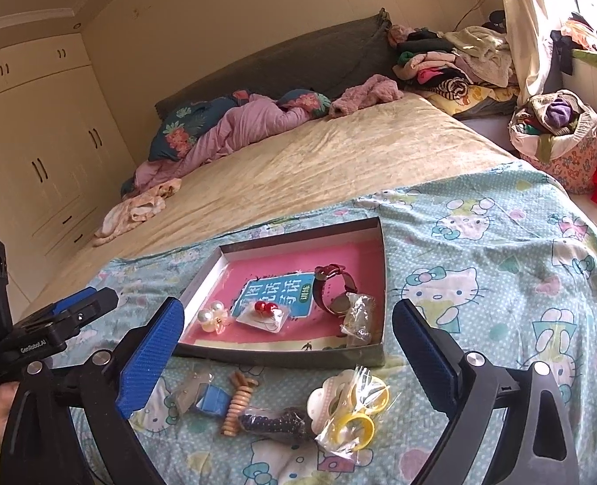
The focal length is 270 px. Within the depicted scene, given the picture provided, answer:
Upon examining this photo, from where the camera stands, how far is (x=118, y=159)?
237.7cm

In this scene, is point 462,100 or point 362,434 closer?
point 362,434

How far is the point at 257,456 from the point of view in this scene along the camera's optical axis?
20.3cm

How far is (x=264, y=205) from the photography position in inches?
27.05

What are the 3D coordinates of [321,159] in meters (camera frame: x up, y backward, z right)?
(0.264, -0.832, 0.074)

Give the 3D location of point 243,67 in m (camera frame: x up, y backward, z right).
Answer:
(1.391, -1.801, -0.431)

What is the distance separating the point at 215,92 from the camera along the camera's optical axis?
1932 mm

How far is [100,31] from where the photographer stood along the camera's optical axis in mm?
1667

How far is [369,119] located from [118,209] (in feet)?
4.19

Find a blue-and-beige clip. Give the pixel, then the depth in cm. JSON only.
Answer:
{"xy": [212, 399], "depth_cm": 23.7}

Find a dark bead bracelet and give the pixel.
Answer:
(277, 424)

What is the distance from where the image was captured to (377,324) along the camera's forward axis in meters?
0.28

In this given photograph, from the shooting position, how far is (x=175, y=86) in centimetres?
206.2

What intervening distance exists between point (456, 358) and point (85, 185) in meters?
2.86

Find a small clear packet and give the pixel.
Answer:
[358, 319]

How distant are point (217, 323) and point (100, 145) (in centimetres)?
284.3

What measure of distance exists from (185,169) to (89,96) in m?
1.92

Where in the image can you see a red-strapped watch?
(331, 287)

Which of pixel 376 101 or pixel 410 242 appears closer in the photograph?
pixel 410 242

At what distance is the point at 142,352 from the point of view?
0.07m

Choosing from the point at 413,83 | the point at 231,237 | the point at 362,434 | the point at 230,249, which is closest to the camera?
the point at 362,434
